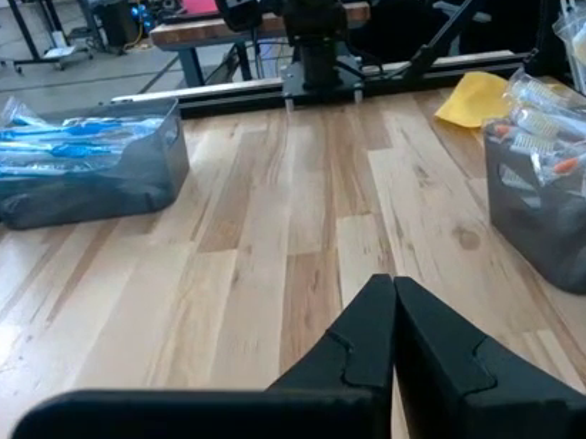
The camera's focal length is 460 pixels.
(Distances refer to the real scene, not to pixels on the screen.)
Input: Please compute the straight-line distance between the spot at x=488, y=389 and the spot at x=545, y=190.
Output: Around 273 millimetres.
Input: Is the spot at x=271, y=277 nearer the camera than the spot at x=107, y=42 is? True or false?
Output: True.
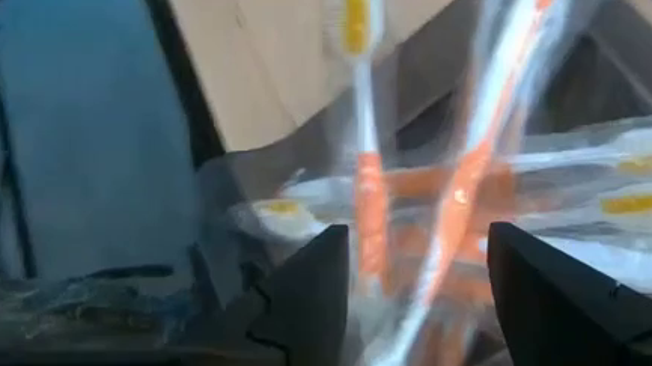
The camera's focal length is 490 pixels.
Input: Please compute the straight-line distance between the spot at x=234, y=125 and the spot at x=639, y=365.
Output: Around 297 millimetres.
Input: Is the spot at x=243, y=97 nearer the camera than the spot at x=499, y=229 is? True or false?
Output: False.
